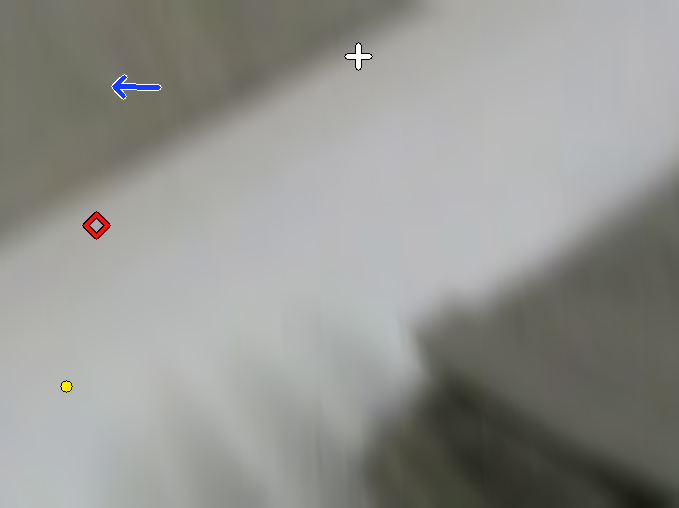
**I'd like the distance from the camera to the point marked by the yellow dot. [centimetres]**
40.5

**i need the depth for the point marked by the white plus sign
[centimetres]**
66.4

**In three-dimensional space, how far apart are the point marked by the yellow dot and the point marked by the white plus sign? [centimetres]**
34.3

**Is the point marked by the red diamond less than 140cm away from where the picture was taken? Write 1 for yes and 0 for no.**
1

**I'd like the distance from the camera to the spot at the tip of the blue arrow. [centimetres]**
64.6

